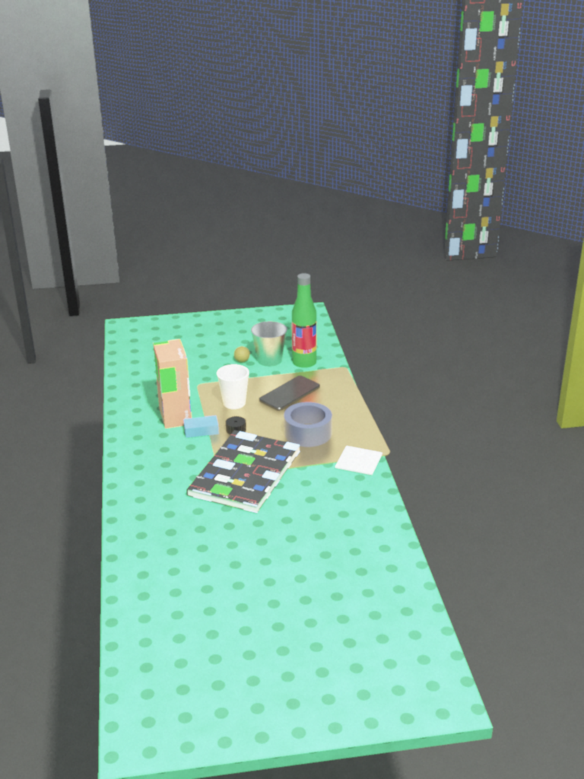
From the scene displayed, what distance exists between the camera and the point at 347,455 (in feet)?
6.975

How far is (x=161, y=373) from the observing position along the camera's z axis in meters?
2.156

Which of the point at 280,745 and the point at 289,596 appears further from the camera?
the point at 289,596

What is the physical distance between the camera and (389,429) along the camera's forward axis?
3.617 meters

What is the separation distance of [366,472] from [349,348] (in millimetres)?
2089

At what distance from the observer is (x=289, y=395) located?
2.324 metres

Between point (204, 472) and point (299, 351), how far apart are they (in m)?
0.498

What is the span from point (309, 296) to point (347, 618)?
0.896 metres

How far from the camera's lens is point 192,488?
201.3 cm

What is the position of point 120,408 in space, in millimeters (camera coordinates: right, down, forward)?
(-393, 43, 2306)

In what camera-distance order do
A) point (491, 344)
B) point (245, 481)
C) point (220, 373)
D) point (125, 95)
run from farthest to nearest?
point (125, 95) > point (491, 344) > point (220, 373) > point (245, 481)

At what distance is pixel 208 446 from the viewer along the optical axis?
2.171 metres

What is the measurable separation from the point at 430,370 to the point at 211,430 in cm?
191.8

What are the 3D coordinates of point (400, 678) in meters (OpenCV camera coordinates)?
(0.173, 0.461, 1.609)

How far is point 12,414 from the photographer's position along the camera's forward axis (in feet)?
12.234

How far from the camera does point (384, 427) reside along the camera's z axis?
3630mm

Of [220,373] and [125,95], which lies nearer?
[220,373]
